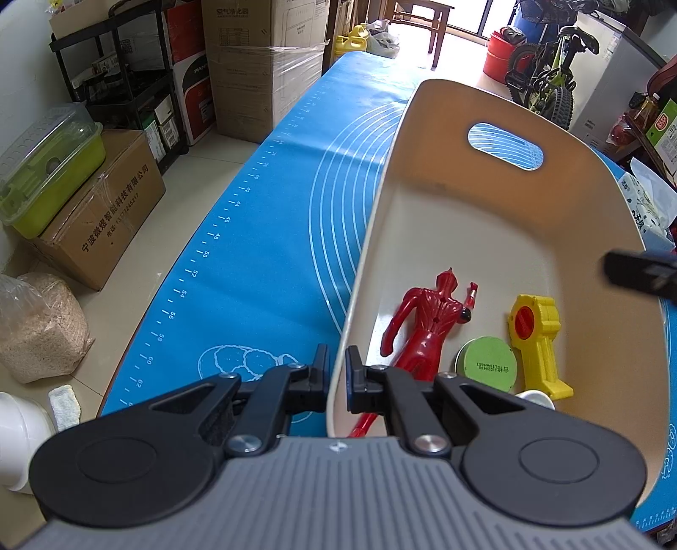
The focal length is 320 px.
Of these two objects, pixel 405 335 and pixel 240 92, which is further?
pixel 240 92

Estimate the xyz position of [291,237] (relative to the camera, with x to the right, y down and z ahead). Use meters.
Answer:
(-0.043, -0.034, 0.271)

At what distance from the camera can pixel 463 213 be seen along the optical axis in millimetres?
306

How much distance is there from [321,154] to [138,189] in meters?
0.691

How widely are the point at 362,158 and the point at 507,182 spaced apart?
161 millimetres

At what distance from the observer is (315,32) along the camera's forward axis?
0.857 metres

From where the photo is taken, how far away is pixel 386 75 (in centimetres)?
46.3

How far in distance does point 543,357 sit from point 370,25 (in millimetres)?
1884

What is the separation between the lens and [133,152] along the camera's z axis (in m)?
0.664

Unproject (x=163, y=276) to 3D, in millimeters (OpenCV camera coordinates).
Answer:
(-462, 1, 727)

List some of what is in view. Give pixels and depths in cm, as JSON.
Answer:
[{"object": "bin", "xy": [423, 140], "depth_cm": 27.4}, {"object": "green tin", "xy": [486, 362], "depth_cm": 20.9}, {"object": "yellow toy", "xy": [535, 338], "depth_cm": 20.9}]

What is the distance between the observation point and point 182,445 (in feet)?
0.167

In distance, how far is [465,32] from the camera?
6.965 feet

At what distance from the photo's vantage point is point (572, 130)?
112.4 centimetres

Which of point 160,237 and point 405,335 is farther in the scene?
point 160,237

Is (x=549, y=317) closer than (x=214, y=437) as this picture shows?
No

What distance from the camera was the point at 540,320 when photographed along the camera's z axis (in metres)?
0.206

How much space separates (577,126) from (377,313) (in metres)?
1.605
